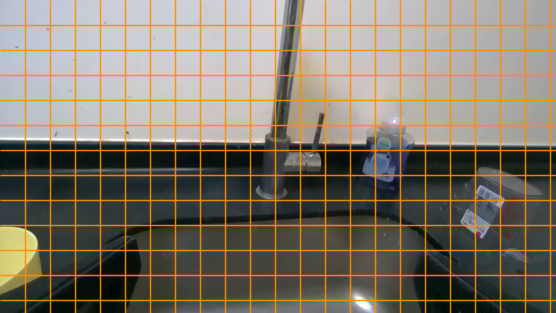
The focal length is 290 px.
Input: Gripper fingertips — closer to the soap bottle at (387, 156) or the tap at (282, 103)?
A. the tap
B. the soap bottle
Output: A
